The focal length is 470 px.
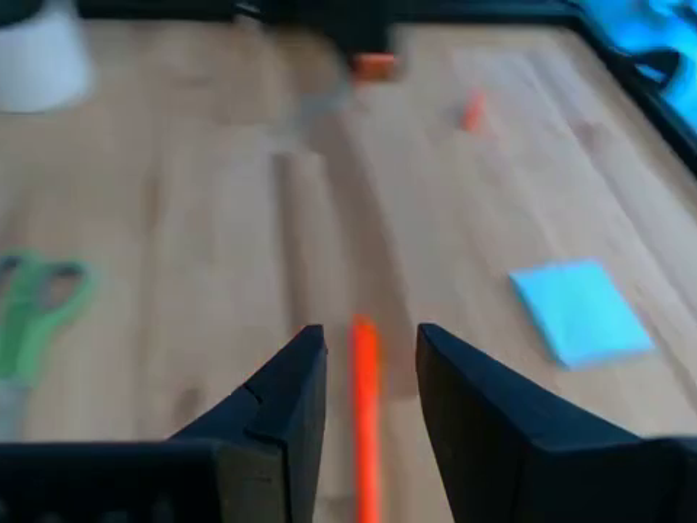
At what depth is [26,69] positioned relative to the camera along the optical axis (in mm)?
376

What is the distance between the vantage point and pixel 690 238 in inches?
16.44

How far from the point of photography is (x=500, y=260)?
1.236 ft

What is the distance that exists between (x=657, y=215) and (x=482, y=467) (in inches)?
17.63

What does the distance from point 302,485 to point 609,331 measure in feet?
1.109

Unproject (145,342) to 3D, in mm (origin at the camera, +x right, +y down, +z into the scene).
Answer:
(-131, 52, 300)

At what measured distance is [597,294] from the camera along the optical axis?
0.362 m

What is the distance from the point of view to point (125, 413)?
27.3 cm

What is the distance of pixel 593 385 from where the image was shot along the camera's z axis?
1.059ft

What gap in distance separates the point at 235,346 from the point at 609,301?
0.277 m

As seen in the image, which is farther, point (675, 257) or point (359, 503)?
point (675, 257)

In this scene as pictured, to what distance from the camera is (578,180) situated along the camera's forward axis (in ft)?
1.458

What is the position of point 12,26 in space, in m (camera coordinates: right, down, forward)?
(-0.264, -0.184, 0.357)

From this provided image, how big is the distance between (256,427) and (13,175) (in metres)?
0.406

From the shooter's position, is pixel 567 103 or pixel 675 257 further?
pixel 567 103

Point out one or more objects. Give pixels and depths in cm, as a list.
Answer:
- red-orange marker (365,392): 29.5 cm

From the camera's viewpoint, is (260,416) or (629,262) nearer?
(260,416)

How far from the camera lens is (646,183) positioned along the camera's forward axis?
45.4cm
